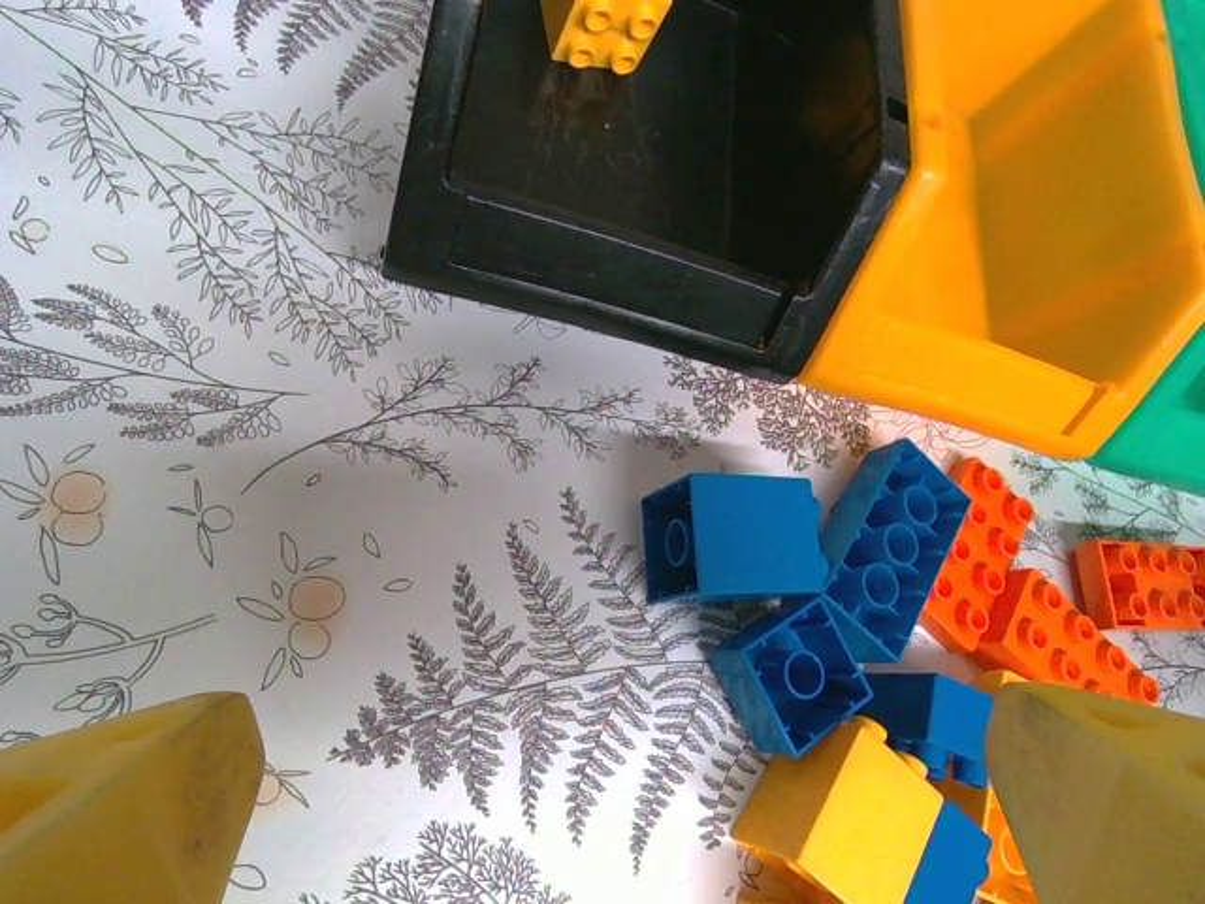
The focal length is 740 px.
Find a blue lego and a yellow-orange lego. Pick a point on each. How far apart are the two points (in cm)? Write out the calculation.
Blue lego: pixel (729, 537), depth ≈ 19.0 cm
Yellow-orange lego: pixel (592, 32), depth ≈ 24.1 cm
Gap in the image plane ≈ 16.5 cm
Depth gap = 24.1 - 19.0 = 5.1 cm
Total distance = √(gap in the image plane² + depth gap²) = √(16.5² + 5.1²) = 17.3 cm
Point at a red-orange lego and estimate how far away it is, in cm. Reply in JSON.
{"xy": [1136, 584], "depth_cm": 26.1}
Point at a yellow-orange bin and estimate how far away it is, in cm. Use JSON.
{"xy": [1027, 292], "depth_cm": 28.1}
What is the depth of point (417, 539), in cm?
19.2
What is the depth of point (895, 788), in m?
0.188
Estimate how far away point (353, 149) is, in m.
0.216
